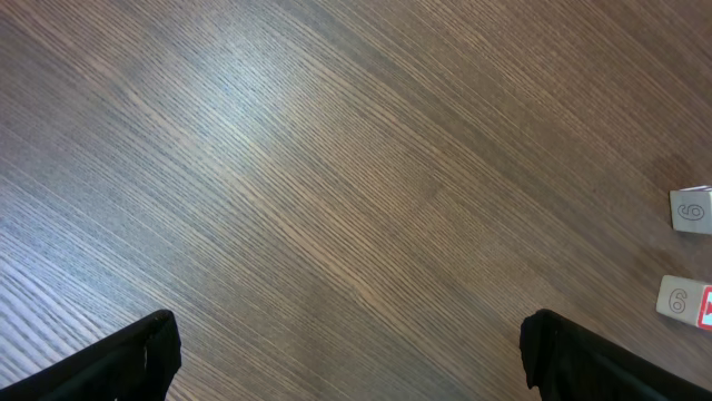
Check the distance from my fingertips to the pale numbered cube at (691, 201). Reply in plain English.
289 mm from the fingertips.

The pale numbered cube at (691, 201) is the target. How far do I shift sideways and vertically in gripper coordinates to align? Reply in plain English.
Go 238 mm right and 40 mm down.

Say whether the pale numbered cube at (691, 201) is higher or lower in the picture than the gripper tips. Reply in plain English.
In the picture, the pale numbered cube at (691, 201) appears higher than the gripper tips.

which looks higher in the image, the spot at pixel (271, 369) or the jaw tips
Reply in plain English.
In the image, the jaw tips appear higher than the spot at pixel (271, 369).

